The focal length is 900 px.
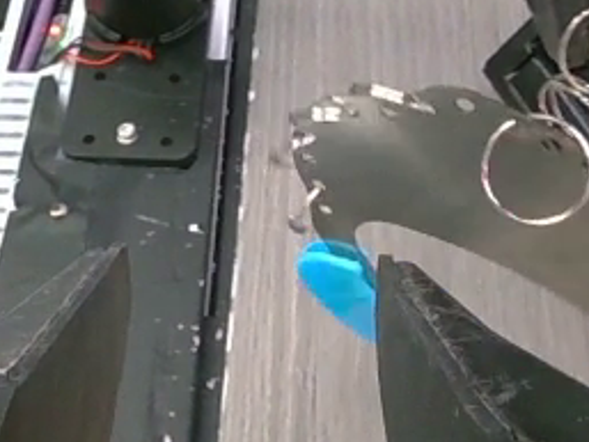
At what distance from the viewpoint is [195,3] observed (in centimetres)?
47.4

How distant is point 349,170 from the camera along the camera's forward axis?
0.199 meters

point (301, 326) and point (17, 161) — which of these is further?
point (17, 161)

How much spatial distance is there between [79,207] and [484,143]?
293 millimetres

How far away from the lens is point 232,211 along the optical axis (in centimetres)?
44.5

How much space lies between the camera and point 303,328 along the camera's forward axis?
1.363 ft

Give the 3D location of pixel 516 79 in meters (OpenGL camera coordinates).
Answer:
(0.108, 0.070, -0.438)

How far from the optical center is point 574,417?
0.082 meters

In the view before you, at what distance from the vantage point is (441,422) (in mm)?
96

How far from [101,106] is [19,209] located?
6.9 centimetres

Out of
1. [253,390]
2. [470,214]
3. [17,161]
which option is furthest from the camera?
[17,161]

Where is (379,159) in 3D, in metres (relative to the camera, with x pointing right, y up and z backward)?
(0.018, 0.014, -0.195)

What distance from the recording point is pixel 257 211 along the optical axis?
444 mm

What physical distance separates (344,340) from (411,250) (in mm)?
56

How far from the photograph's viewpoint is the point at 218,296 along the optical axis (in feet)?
1.390

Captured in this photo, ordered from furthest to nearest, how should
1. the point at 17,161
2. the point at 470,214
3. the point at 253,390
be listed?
1. the point at 17,161
2. the point at 253,390
3. the point at 470,214

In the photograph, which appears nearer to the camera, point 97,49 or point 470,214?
point 470,214

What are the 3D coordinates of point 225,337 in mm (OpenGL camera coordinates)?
(-32, -53, -415)

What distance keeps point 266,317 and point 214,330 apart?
0.025m

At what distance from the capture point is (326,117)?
199mm

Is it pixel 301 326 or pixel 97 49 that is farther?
pixel 97 49

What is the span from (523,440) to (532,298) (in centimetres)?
36.0
